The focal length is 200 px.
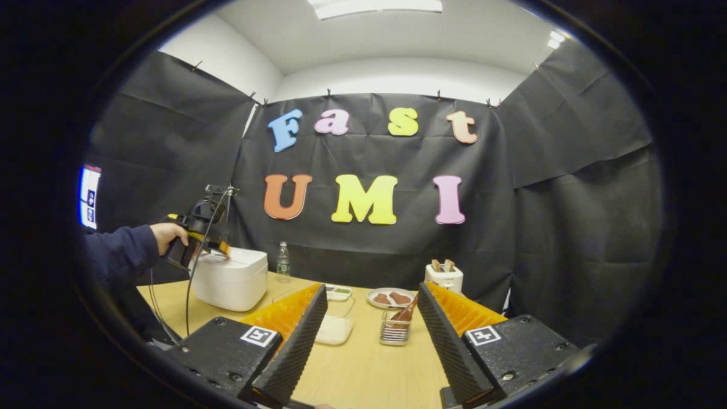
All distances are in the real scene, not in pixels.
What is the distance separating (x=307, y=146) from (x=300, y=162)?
0.129 m

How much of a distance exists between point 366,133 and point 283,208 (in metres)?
0.732

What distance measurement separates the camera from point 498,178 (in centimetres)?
96.4

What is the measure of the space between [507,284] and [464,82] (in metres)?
1.890

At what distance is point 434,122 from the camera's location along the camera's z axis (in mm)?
1145

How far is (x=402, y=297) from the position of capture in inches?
27.74

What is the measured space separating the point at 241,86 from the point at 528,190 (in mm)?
2762

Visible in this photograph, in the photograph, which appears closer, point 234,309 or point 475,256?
point 234,309

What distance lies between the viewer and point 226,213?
98.5cm

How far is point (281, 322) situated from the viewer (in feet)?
0.277

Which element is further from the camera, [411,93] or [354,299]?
[411,93]

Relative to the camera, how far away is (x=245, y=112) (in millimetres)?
1099

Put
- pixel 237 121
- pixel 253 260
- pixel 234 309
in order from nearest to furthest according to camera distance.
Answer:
pixel 234 309 < pixel 253 260 < pixel 237 121

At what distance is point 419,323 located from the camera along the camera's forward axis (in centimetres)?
48.7

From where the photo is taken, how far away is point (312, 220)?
106.8 cm

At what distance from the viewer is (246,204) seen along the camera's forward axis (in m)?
1.034

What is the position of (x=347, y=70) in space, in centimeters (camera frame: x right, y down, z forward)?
(-18.1, -156.6, 154.4)

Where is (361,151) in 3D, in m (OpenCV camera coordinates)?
(-0.013, -0.365, 1.147)

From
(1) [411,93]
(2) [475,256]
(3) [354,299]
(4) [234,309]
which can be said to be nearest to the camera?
(4) [234,309]

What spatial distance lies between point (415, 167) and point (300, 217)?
737mm

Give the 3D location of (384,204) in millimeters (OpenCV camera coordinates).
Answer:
(112, -2, 1050)

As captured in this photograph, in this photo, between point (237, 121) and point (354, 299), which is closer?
point (354, 299)

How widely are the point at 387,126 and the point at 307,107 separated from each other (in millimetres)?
608
